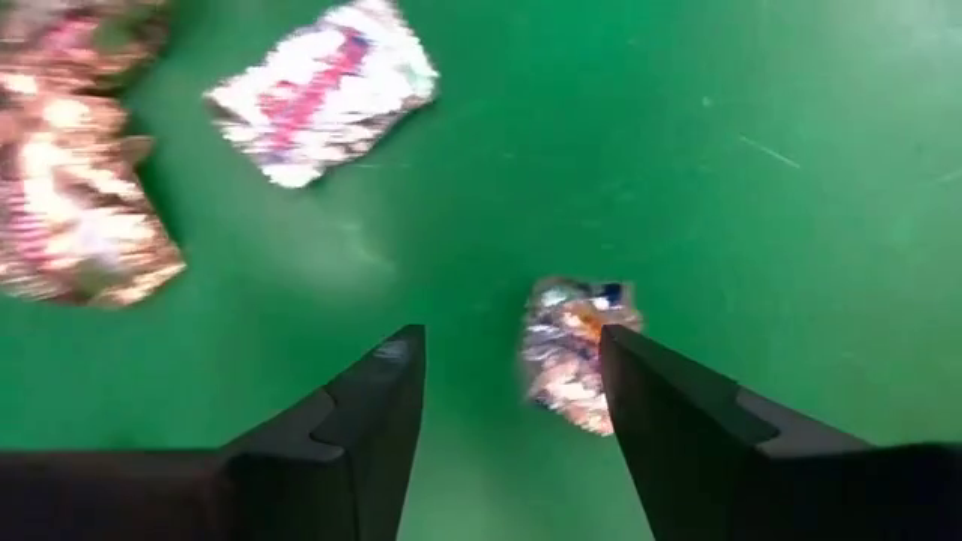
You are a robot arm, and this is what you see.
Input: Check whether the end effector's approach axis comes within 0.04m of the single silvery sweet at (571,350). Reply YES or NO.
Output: YES
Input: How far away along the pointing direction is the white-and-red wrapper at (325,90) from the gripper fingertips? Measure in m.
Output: The white-and-red wrapper at (325,90): 0.035m.
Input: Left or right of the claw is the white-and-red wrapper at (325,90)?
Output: The answer is left.
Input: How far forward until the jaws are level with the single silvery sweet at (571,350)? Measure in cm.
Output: Roughly 1.4cm ahead of the tips.
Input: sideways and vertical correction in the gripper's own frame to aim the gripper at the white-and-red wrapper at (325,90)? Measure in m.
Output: You'd move 0.049m to the left and 0.055m up.
